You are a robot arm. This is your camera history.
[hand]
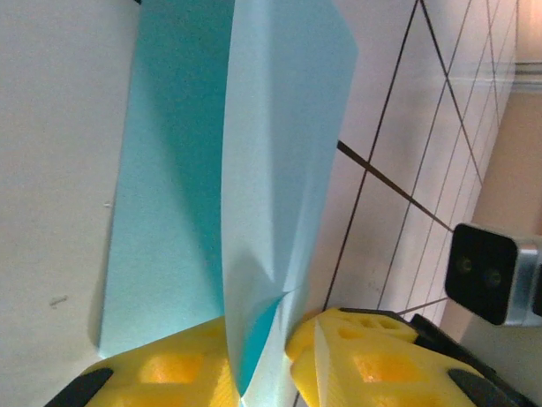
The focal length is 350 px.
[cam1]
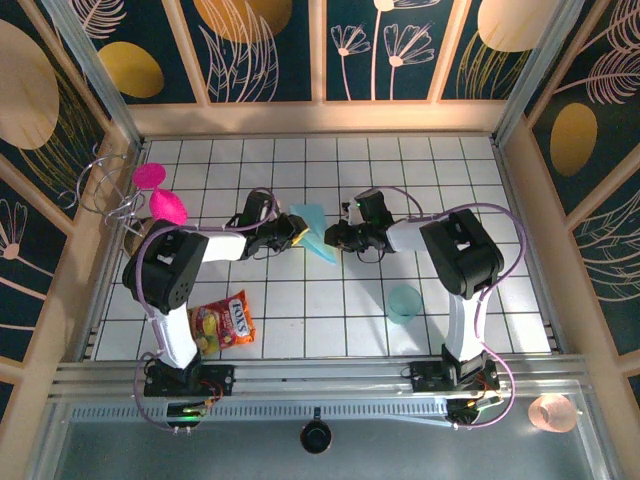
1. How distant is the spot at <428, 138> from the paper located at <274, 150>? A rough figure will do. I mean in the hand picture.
Around 0.20 m
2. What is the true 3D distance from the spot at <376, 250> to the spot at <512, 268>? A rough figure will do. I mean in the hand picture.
Around 0.09 m
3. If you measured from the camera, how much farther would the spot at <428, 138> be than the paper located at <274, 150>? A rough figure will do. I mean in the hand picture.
Around 0.15 m
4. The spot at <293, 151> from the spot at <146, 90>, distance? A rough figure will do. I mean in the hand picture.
Around 0.06 m
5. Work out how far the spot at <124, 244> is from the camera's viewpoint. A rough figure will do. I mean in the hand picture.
Around 0.09 m
